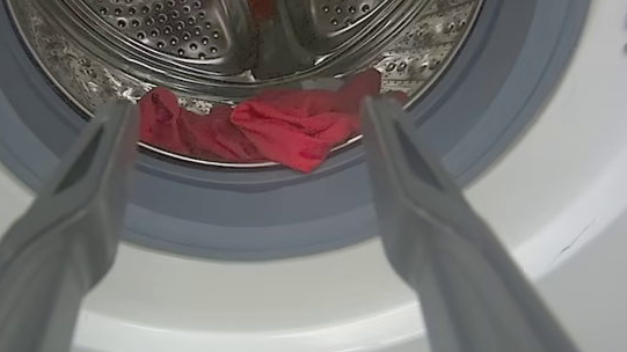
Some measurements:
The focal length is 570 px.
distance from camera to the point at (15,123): 29.9 cm
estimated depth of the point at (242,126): 46.4 cm
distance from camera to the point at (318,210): 37.7 cm
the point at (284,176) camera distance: 42.6 cm
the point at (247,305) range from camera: 41.0 cm
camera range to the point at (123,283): 38.4 cm
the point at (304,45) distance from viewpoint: 71.4 cm
